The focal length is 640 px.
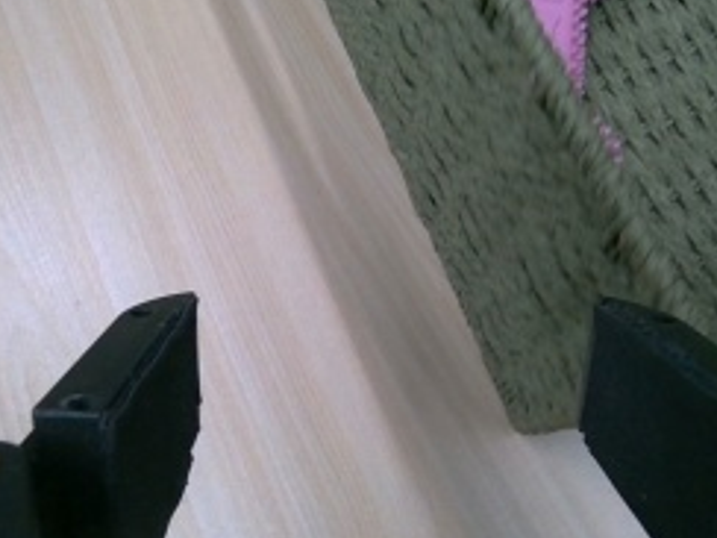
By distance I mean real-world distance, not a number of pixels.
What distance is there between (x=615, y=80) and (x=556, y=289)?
132mm

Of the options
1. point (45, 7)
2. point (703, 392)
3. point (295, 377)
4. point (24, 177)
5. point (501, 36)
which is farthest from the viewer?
point (45, 7)

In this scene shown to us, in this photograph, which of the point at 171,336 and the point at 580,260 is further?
the point at 580,260

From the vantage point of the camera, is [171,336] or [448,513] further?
[448,513]

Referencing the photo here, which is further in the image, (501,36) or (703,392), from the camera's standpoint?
(501,36)

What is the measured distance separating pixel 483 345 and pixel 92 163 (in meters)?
0.166

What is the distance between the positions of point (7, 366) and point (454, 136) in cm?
17.8

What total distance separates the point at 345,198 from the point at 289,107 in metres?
0.045

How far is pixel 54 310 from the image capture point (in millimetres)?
234

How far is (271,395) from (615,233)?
14.3cm

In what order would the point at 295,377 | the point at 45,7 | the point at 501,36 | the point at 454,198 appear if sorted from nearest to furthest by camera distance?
1. the point at 501,36
2. the point at 454,198
3. the point at 295,377
4. the point at 45,7

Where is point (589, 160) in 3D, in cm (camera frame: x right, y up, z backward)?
(4.6, 2.1, -13.0)

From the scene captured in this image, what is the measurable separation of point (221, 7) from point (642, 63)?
17.2 centimetres

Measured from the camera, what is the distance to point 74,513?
0.067 meters

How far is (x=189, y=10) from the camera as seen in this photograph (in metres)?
0.269

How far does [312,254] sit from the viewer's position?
0.786 ft

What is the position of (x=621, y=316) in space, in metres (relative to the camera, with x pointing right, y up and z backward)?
(0.037, -0.007, -0.092)

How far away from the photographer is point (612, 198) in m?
0.127

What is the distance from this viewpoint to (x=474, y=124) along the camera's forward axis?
0.567ft

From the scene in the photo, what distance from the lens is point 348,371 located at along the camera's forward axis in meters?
0.228

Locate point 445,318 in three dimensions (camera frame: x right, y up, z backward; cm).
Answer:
(3.1, -1.8, -23.2)

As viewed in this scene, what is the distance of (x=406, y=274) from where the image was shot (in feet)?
0.778

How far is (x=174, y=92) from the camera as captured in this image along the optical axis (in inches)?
10.19
